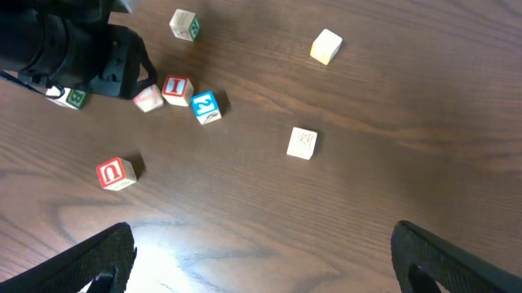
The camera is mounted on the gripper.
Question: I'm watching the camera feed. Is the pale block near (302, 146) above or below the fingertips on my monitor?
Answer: above

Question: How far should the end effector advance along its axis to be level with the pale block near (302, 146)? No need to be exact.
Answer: ~22 cm

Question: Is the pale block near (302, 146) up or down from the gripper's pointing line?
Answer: down

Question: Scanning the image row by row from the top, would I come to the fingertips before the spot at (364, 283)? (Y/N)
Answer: Y

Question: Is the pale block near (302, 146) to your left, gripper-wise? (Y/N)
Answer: N

